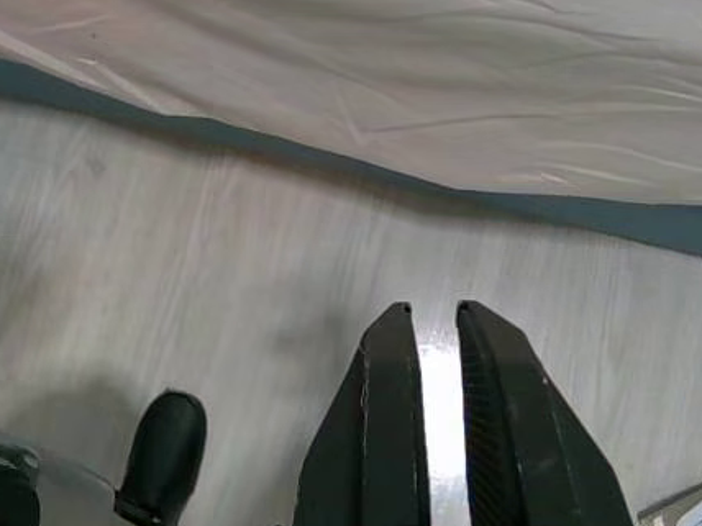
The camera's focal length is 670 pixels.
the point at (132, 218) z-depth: 735 millimetres
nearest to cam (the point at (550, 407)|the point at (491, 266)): the point at (550, 407)
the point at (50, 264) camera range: 733 millimetres
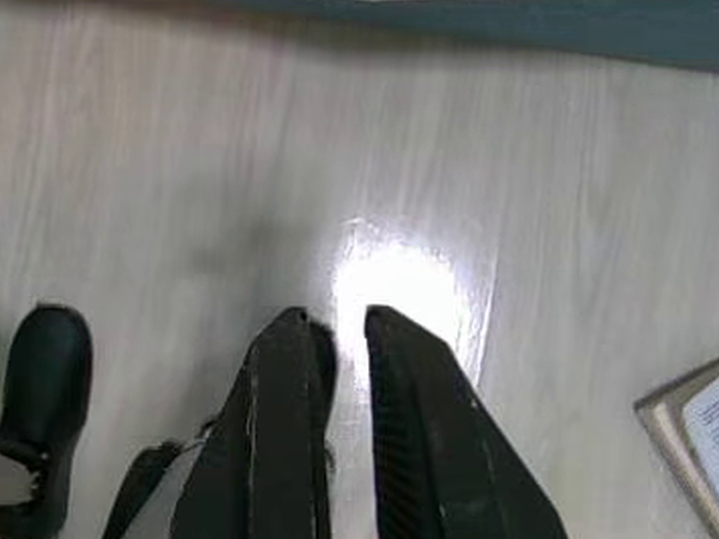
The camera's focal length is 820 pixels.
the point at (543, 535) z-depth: 75 millimetres
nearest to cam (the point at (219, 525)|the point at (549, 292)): the point at (219, 525)
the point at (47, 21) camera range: 669 millimetres
